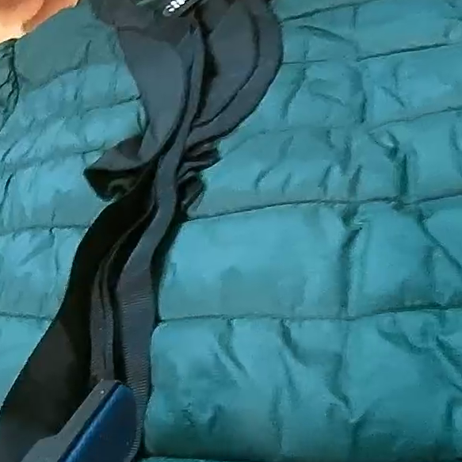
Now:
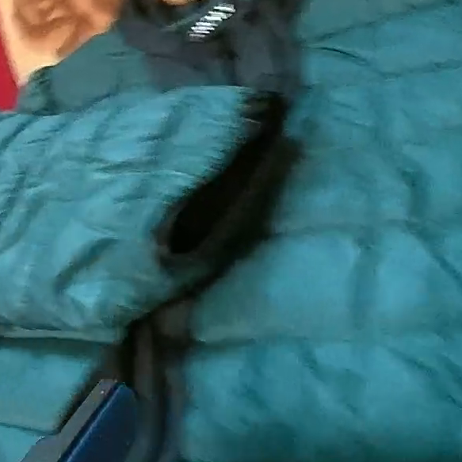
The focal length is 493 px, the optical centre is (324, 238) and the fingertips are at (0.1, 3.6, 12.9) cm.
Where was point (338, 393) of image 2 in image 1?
[322, 377]
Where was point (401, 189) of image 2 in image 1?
[386, 165]
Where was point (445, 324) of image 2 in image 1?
[439, 303]
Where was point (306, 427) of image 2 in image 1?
[286, 415]
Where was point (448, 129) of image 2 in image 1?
[436, 109]
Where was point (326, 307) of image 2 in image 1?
[306, 285]
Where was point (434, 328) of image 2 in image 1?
[427, 308]
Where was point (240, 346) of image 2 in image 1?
[212, 326]
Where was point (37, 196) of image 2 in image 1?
out of view
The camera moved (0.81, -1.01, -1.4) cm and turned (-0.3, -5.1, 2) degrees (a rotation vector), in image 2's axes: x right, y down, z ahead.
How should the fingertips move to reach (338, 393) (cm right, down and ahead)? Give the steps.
In image 1: (322, 377)
Lens distortion: small
Without the rotation = (322, 377) rotated by (0.3, 5.1, -2) degrees = (371, 374)
Disparity in x = 371 - 338 = 33 px
Pixels from centre = 371 - 324 = 47 px
Depth = (focal length * move right - pixels from centre * move ahead) / disparity = (493 * 0.81 - 47 * (-1.4)) / 33 = (399.33 - (-65.8)) / 33 = 465.13 / 33 = 14.1 cm
Right of the camera ~ 0.4 cm
Down from the camera ~ 4.6 cm
From the fingertips = (right, down, depth) - fingertips = (0.4, 4.6, 14.1) - (0.1, 3.6, 12.9) = (0.3, 1.0, 1.2) cm
If I closed now, would that point be between the fingertips? maybe
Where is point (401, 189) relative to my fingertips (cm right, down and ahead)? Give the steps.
In image 1: (386, 165)
Lens distortion: small
Without the rotation = (386, 165) rotated by (0.3, 5.1, -2) degrees = (429, 158)
Disparity in y = 158 - 189 = -31 px
Pixels from centre = 158 - 238 = -80 px
Depth = (focal length * move down - pixels from centre * move ahead) / disparity = (493 * (-1.01) - (-80) * (-1.4)) / (-31) = (-497.93 - 112) / (-31) = -609.93 / (-31) = 19.7 cm
Right of the camera = (x - centre x) * depth / focal length = (401 - 324) * 19.7 / 493 = 3.1 cm
Down from the camera = (y - centre y) * depth / focal length = (189 - 238) * 19.7 / 493 = -2.0 cm
From the fingertips = (right, down, depth) - fingertips = (3.1, -2.0, 19.7) - (0.1, 3.6, 12.9) = (3.0, -5.6, 6.8) cm
If I closed now, would that point be between the fingertips? no
